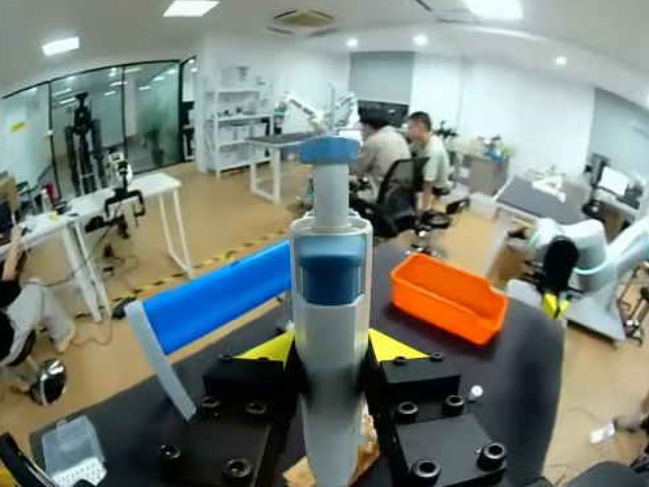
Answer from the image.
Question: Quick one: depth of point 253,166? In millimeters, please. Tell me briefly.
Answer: In this image, the depth of point 253,166 is roughly 3451 mm.

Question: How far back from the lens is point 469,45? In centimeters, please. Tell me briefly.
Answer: Relative to the camera, point 469,45 sits at a depth of 311.9 cm.

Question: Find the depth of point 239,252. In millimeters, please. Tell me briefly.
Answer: Point 239,252 lies at roughly 2319 mm from the camera.

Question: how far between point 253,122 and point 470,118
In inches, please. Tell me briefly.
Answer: The estimated distance from point 470,118 to point 253,122 is 156.5 in.

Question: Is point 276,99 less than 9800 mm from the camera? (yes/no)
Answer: yes

